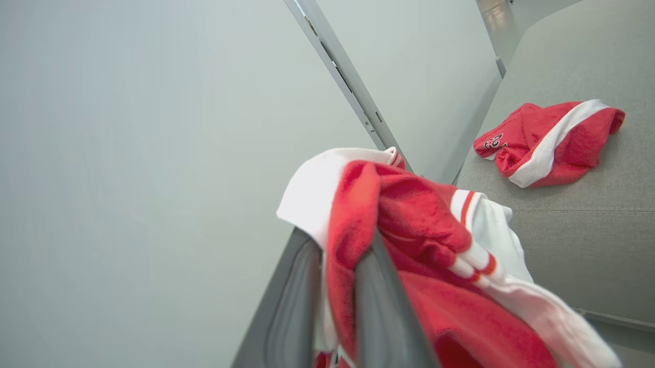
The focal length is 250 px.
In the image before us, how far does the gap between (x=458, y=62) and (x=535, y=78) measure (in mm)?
453

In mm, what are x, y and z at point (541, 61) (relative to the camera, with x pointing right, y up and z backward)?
(603, 321, -683)

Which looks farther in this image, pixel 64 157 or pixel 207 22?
pixel 207 22

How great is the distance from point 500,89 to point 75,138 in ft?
3.223

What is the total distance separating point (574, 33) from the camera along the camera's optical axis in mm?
678

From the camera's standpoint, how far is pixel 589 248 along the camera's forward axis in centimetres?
34.3

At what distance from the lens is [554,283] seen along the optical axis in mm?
410

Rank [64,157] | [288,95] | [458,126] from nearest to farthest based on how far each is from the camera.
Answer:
1. [64,157]
2. [288,95]
3. [458,126]

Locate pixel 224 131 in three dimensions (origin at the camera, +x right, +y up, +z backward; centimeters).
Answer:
(-20.2, 8.4, -48.0)

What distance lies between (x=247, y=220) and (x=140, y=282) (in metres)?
0.199

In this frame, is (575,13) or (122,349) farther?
(575,13)

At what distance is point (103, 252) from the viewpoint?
359 mm

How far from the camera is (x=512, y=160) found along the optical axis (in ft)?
1.391

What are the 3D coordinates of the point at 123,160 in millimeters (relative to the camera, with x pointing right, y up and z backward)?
(-325, 21, -380)

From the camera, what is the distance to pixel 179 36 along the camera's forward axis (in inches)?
17.12

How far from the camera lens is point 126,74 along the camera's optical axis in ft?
1.264

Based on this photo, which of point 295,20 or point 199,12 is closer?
point 199,12

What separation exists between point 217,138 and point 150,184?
5.43 inches

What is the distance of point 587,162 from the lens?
1.154 feet

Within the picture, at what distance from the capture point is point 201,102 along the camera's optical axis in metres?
0.456

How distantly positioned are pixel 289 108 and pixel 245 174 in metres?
0.185

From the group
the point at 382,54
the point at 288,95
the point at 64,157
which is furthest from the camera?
the point at 382,54

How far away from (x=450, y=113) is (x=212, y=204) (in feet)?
3.003
